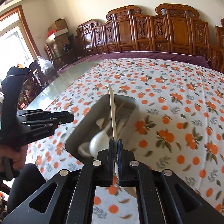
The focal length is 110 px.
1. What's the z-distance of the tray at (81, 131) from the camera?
That's 11.1in.
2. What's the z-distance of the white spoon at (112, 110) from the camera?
That's 6.3in.
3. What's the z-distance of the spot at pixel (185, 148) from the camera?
That's 7.8in.
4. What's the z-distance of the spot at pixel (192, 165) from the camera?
That's 6.4in.
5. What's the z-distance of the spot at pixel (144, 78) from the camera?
That's 17.5in.
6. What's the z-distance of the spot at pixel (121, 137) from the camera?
That's 8.7in.
